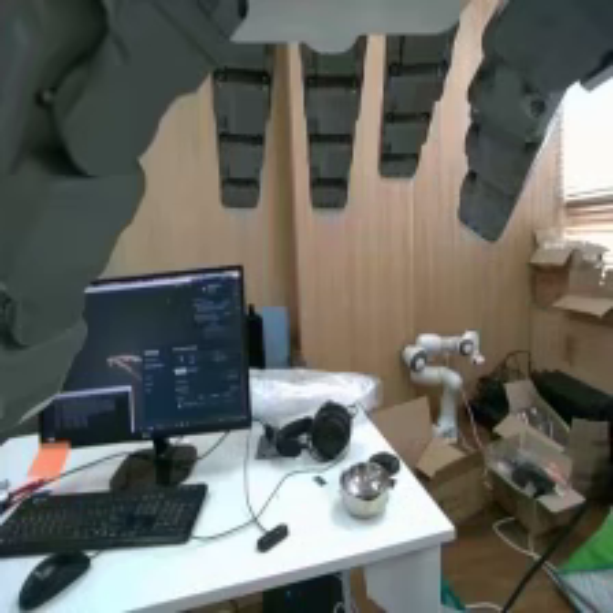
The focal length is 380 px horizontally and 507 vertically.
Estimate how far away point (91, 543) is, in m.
0.75
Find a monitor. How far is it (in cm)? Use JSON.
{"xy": [162, 357], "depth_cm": 97.1}
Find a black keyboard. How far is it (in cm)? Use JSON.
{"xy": [165, 515], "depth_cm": 80.7}
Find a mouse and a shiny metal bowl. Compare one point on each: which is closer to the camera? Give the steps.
Mouse: at (58, 570), depth ≈ 67.1 cm
Shiny metal bowl: at (368, 485), depth ≈ 79.7 cm
Compare the depths: 67.1 < 79.7
Answer: mouse
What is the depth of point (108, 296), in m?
0.97
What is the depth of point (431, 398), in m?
2.76
